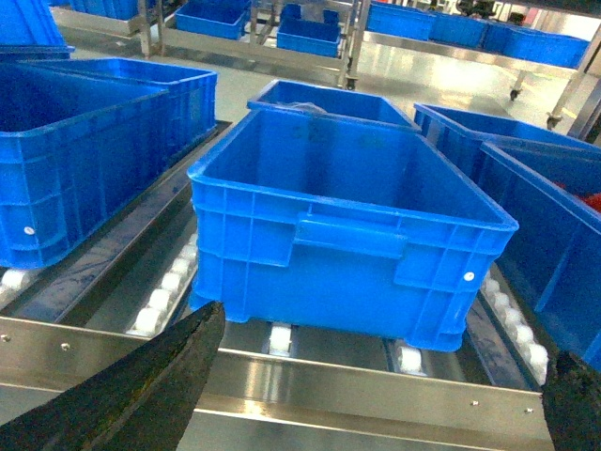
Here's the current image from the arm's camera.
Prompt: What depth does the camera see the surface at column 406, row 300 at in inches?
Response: 15.1 in

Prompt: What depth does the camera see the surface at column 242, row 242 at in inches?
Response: 14.4 in

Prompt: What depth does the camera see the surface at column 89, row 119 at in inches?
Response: 18.9 in

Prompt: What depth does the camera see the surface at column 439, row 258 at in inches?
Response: 14.4 in

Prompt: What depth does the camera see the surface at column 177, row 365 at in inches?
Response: 3.0 in

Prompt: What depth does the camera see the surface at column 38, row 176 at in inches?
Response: 16.2 in

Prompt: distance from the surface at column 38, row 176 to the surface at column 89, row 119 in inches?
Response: 4.2 in

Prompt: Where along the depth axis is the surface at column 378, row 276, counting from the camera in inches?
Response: 14.6 in

